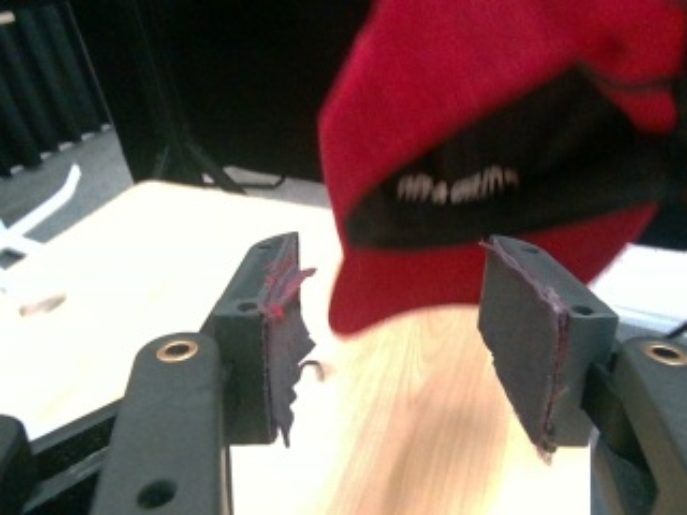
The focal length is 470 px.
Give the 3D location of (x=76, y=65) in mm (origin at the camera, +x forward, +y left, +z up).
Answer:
(2246, 1285, 925)

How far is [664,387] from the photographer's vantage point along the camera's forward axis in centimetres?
6.2

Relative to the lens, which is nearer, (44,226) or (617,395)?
(617,395)

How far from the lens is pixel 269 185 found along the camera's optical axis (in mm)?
1929

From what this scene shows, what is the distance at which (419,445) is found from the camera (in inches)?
12.92

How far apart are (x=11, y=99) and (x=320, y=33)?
5.230 feet

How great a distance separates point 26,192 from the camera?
78.06 inches

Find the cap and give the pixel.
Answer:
(539, 138)

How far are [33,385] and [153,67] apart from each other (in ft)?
4.061

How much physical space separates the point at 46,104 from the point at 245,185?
112.3 cm

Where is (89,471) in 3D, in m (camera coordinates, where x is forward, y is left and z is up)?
(0.061, 0.033, -0.028)

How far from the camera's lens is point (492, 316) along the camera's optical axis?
0.106 meters

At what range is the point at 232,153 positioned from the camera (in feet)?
5.381

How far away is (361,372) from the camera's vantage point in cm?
38.3

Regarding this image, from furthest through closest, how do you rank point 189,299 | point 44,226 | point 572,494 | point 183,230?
point 44,226 > point 183,230 > point 189,299 > point 572,494

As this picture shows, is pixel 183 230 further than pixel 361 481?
Yes

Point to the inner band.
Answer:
(458, 187)

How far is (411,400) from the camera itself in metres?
0.359

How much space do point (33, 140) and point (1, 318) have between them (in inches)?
83.41
